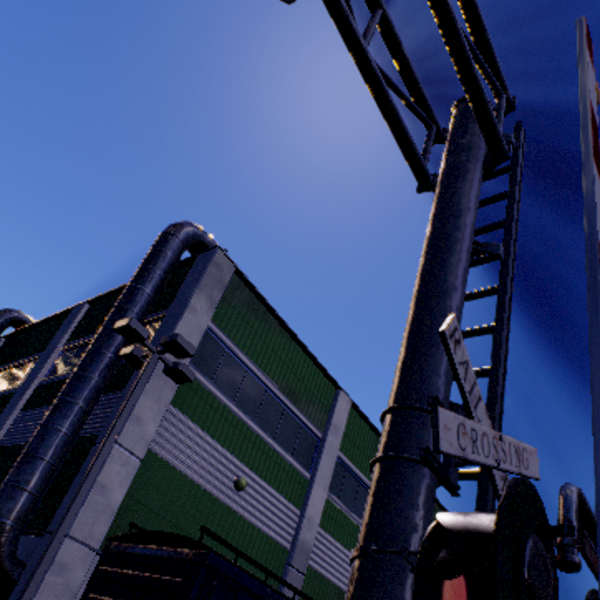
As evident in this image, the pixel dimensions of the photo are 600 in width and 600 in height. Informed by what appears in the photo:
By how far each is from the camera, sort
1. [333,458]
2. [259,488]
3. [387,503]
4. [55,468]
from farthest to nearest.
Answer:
[333,458]
[259,488]
[55,468]
[387,503]

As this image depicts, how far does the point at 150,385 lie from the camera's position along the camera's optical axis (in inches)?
558

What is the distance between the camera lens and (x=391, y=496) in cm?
325

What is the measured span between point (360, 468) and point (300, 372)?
5434 millimetres

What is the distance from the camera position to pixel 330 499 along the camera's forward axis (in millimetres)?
19833

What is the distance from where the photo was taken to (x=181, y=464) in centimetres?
1457

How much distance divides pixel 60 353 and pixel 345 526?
13344 mm

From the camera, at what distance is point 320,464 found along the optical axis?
63.9ft

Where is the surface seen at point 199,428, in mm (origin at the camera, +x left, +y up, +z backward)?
(3048, -3955, -15467)

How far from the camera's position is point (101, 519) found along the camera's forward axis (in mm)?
11997

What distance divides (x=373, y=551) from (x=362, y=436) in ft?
66.8

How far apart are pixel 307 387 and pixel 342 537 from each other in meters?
6.15

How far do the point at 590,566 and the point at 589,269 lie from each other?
4.69 feet

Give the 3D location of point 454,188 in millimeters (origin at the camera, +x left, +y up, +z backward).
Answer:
(-1464, 1008, -5377)

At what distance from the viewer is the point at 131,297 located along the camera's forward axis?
1574 cm

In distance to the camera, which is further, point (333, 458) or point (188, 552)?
point (333, 458)

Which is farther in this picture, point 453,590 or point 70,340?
point 70,340

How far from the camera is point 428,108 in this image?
6.51 meters

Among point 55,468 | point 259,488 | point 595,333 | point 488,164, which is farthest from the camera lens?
point 259,488

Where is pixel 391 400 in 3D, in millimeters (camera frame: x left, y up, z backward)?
(-672, -766, -3880)

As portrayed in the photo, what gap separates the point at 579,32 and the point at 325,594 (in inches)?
748

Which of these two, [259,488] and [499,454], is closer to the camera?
[499,454]

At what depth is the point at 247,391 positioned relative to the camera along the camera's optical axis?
58.1 ft
